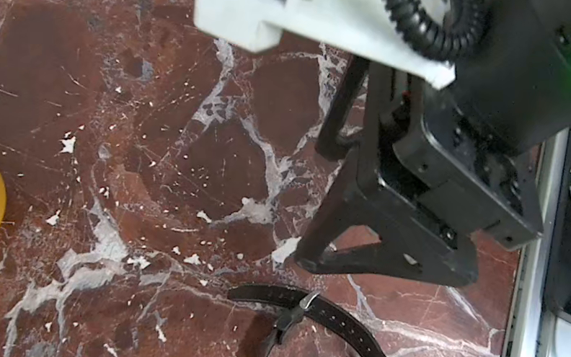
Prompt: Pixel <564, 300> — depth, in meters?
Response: 0.318 meters.

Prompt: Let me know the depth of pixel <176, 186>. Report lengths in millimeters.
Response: I'd say 325 millimeters.

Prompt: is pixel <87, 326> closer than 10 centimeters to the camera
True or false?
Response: false

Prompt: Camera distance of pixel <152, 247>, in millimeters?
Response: Depth: 303 millimeters.

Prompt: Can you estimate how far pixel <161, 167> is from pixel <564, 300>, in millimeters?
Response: approx 284 millimeters

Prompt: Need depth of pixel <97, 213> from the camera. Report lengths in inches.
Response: It's roughly 12.1 inches from the lens.

